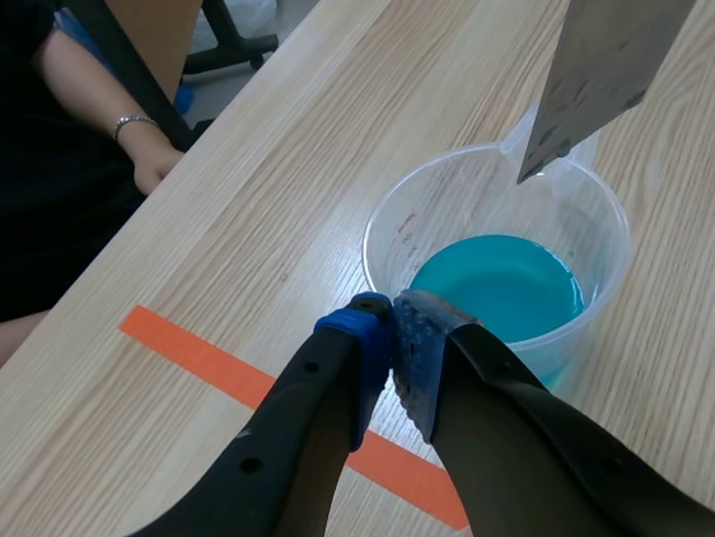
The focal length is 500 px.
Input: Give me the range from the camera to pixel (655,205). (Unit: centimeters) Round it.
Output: 28 cm.
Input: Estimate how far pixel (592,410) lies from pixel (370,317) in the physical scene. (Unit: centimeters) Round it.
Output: Around 17 cm, point to point.
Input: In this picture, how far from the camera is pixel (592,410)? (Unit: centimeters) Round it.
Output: It's roughly 23 cm from the lens.
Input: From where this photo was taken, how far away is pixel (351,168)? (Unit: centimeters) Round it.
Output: Depth: 35 cm.
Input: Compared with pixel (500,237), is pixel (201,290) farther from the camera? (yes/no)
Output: Yes.
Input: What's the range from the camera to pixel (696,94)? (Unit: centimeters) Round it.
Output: About 31 cm from the camera.
